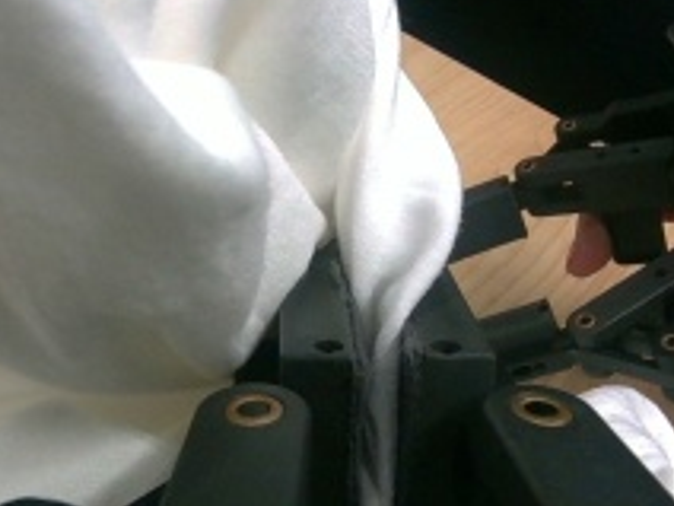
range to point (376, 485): 9cm.
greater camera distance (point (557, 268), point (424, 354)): Point (557, 268).
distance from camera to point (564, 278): 33cm.
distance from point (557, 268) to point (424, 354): 27cm.
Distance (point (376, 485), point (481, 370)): 2cm.
